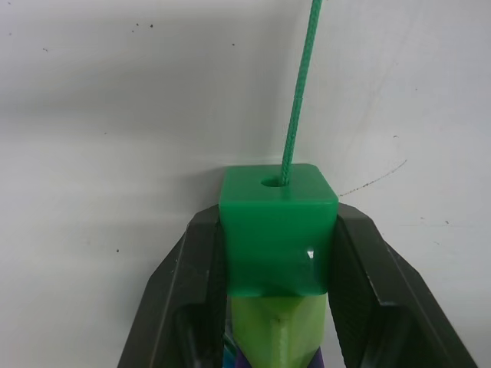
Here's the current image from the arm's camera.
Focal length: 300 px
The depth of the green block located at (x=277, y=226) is 7.4 centimeters.
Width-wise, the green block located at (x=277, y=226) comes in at 2.7 centimeters.
